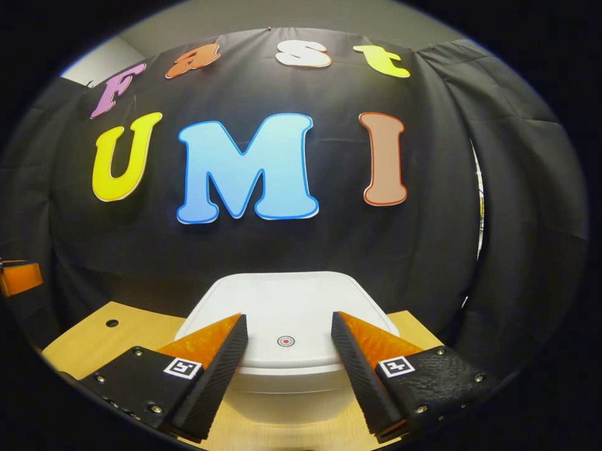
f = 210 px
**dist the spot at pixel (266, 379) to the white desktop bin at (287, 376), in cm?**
1.8cm

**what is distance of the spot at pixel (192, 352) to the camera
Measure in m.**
0.076m

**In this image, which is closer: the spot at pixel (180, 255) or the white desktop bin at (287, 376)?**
the white desktop bin at (287, 376)

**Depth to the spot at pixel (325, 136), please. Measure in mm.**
454mm

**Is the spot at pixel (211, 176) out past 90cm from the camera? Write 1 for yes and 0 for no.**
0

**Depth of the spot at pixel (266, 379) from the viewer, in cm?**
10.4cm

